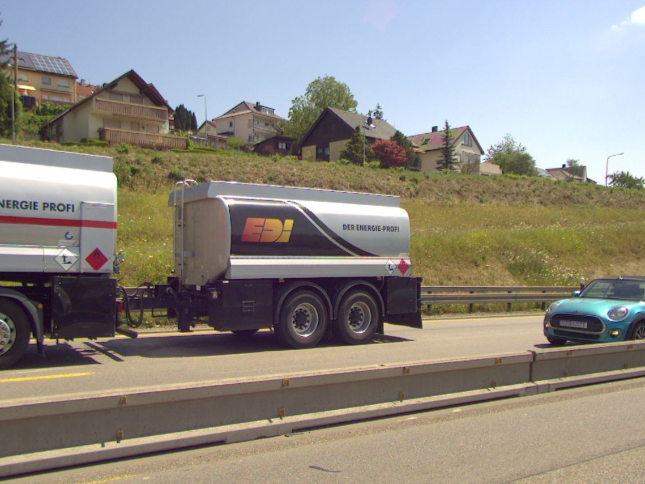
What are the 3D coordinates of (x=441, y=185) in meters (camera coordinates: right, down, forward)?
(11.34, -5.22, 55.82)

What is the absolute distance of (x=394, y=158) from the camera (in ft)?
226

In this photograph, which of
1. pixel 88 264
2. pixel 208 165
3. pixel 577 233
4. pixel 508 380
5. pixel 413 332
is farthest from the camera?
pixel 208 165

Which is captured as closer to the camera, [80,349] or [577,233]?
[80,349]

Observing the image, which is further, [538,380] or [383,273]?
[383,273]

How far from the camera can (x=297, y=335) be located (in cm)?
1114

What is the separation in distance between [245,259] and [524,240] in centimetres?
2355

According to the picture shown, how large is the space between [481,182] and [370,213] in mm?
50051

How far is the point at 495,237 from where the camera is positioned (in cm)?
3073

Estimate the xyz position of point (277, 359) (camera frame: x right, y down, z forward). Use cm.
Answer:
(-69, 170, 834)

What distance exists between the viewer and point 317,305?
10.6 metres

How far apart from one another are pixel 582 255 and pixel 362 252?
27.4 meters

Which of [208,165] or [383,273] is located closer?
[383,273]

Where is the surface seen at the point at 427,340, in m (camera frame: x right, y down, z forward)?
(2.05, 1.87, 11.30)

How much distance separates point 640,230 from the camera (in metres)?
43.8

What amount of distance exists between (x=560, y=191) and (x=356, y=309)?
194 ft

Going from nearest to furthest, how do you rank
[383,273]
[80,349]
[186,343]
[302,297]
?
[80,349]
[186,343]
[302,297]
[383,273]

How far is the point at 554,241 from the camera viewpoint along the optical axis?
3399 centimetres

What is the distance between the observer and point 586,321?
11763mm

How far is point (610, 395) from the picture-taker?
23.2 feet

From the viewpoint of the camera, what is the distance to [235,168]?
44324 millimetres

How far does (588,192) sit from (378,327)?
2526 inches

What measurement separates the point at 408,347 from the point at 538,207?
5058cm
